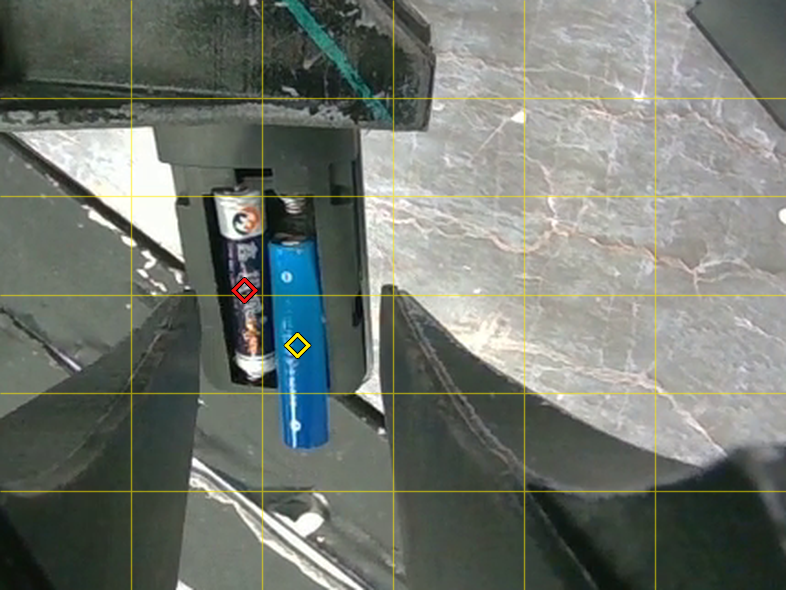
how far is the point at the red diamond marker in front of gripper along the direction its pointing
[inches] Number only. 0.3
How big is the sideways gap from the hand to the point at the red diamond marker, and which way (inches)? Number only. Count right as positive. -0.4
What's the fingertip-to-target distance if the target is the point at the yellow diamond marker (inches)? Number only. 0.5
